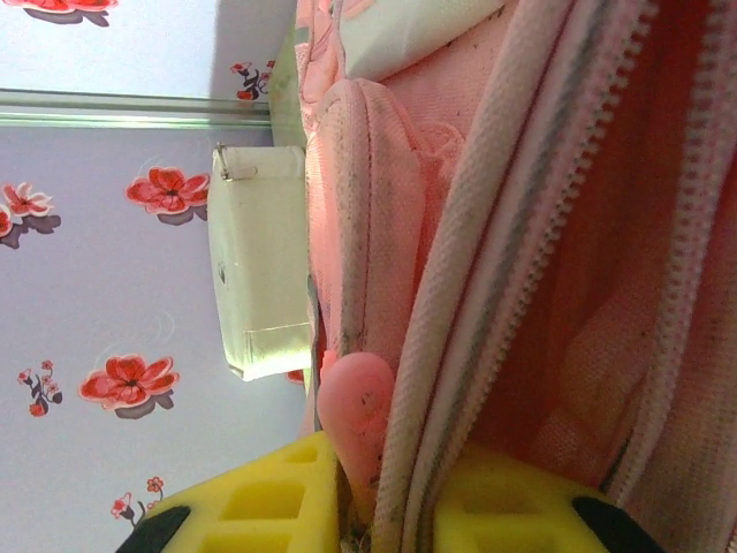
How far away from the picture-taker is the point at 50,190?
23.48 inches

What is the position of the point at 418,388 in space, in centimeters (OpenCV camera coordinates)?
(0.7, 1.6, 6.3)

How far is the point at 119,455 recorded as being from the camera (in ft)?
1.939

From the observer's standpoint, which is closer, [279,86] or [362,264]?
[362,264]

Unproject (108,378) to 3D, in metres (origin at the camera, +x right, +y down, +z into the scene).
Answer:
(-0.354, 0.136, 0.598)

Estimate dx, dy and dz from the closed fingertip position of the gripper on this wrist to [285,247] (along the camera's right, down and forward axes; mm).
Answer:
(-92, -68, 377)

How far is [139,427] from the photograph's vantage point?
0.605 m

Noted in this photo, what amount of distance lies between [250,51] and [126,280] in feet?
1.149

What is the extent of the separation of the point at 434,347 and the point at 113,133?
71.9 centimetres

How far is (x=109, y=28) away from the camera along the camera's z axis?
48.5 centimetres

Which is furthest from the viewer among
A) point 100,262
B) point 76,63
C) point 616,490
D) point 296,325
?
point 100,262

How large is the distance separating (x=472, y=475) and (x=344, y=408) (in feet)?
0.075

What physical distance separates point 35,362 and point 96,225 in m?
0.193

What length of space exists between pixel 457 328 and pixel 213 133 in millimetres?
716

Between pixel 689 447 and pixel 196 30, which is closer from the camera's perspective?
pixel 689 447

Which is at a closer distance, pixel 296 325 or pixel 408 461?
pixel 408 461

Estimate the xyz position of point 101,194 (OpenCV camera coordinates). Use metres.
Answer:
(-0.377, -0.116, 0.621)

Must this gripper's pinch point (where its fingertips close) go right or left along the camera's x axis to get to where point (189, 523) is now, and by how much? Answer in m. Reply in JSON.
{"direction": "left", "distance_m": 0.026}

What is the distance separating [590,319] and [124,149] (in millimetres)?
710

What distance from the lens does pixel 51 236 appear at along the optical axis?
591 mm

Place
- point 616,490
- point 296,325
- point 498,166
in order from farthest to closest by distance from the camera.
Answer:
point 296,325 > point 616,490 > point 498,166

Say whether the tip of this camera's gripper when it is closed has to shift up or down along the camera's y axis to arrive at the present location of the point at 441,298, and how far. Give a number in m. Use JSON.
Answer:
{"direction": "up", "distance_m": 0.034}

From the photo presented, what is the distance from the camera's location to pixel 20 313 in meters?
0.568

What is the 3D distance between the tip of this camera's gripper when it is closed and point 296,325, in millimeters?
380

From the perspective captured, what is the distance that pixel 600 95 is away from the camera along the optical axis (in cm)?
5.1

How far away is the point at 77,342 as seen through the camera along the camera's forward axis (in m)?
0.589

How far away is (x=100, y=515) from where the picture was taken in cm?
57.5
